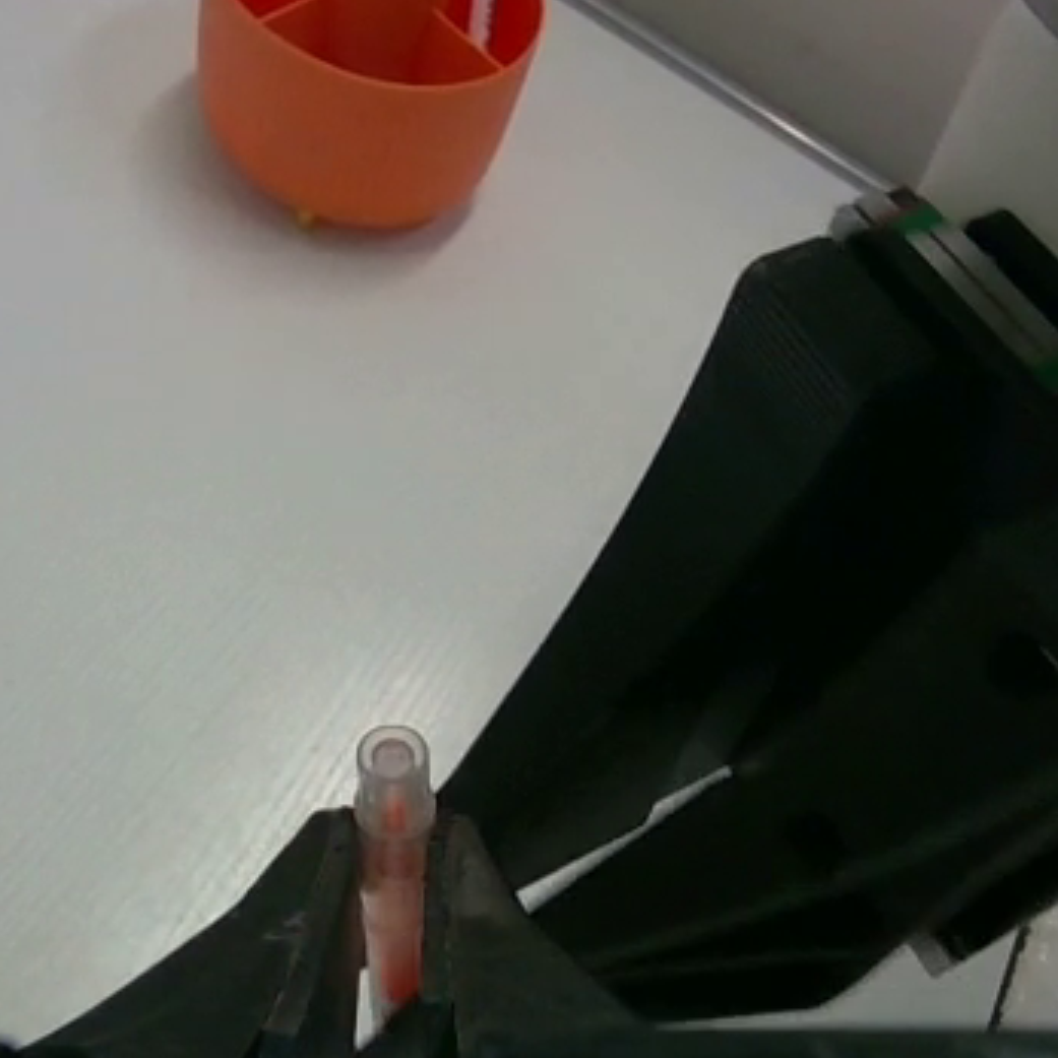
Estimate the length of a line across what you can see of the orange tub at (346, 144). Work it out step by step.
Actual size ≈ 13.7 cm
Edge pixels: (202, 94), (516, 94)
Size in pixels = 516 − 202 = 314 px
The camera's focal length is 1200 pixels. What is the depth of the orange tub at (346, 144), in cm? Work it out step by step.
Depth = focal length × actual size ÷ size in pixels = 1200 × 13.7 ÷ 314 = 52.4 cm
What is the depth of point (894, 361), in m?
0.122
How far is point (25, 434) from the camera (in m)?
0.472
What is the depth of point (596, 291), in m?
0.588
